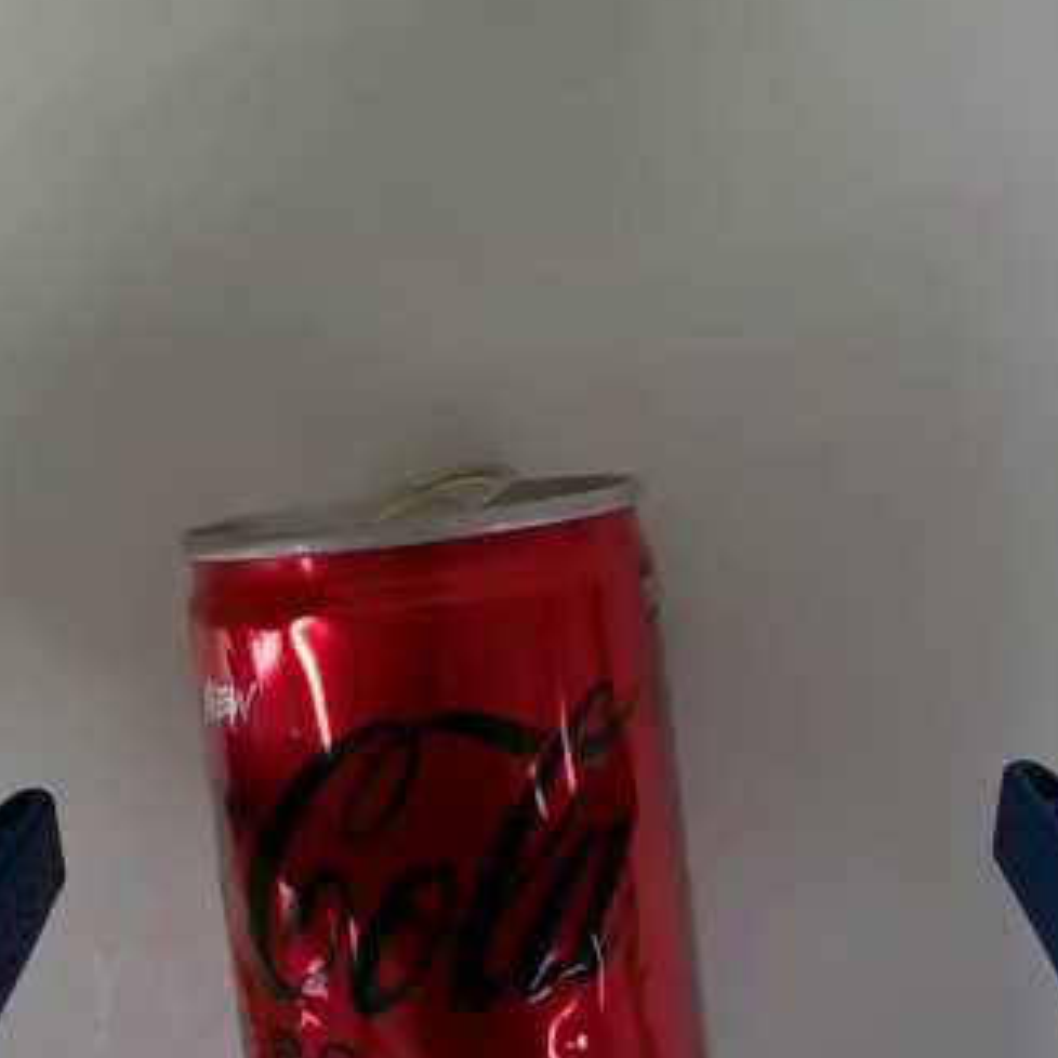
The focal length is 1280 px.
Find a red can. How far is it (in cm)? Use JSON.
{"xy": [446, 783], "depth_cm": 12.0}
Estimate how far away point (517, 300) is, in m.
0.172
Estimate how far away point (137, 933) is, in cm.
17.5
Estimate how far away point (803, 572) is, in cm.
17.3
